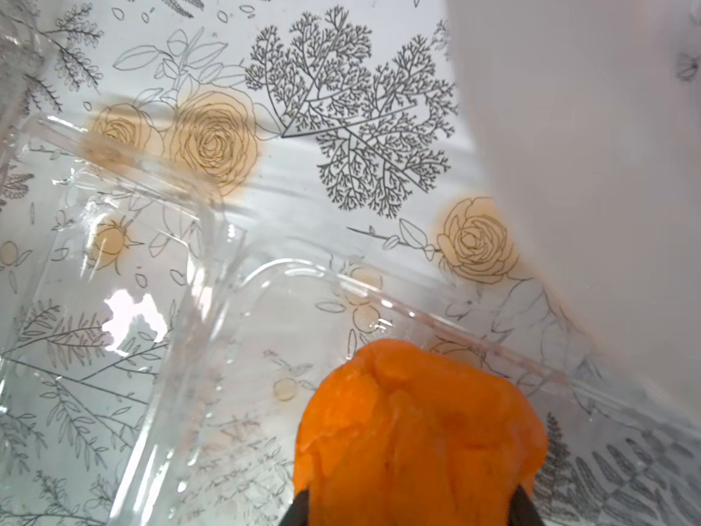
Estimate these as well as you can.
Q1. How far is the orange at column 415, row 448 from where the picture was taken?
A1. 77 mm

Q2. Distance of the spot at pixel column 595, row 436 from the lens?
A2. 113 mm

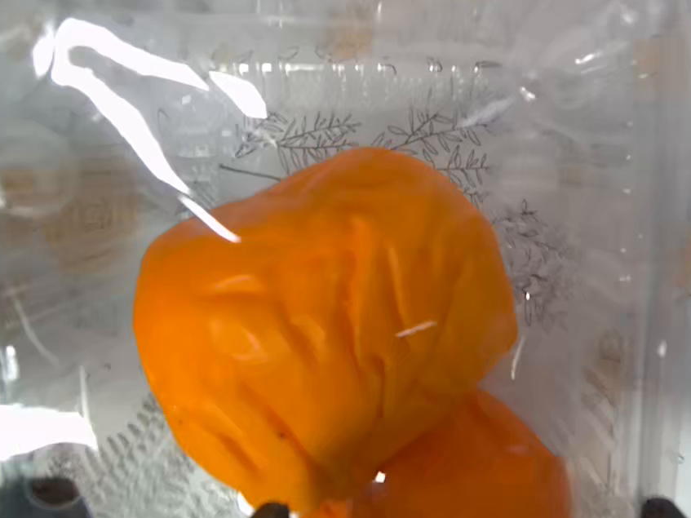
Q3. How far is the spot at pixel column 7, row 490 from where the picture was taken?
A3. 124 mm

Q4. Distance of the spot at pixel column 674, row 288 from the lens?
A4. 149 mm

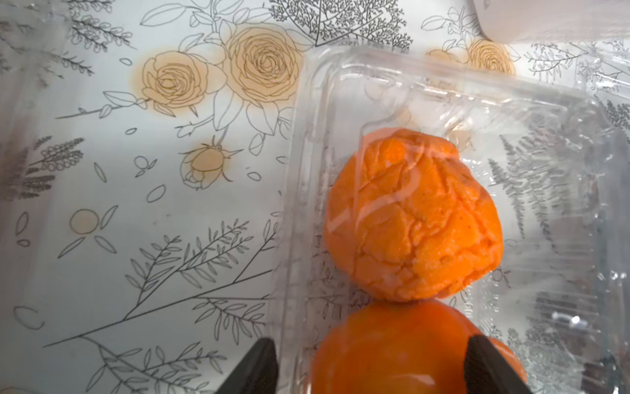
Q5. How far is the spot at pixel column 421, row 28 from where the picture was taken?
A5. 191 mm

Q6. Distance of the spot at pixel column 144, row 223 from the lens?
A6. 151 mm

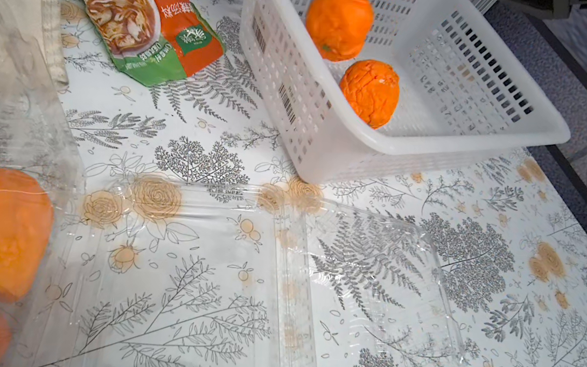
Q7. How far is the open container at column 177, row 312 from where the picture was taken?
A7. 230 mm

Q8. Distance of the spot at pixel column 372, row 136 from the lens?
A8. 261 mm

